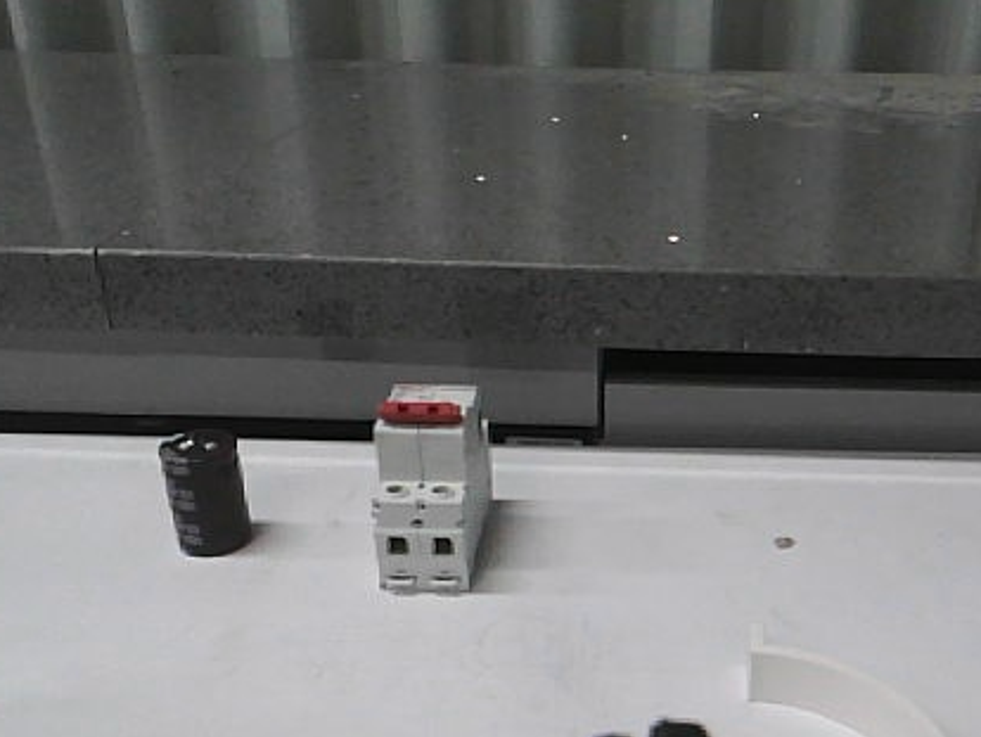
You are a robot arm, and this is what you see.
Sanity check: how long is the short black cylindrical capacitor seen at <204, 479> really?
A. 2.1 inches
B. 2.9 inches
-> A
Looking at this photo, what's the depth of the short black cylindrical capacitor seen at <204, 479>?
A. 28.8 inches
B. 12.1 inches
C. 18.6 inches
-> C
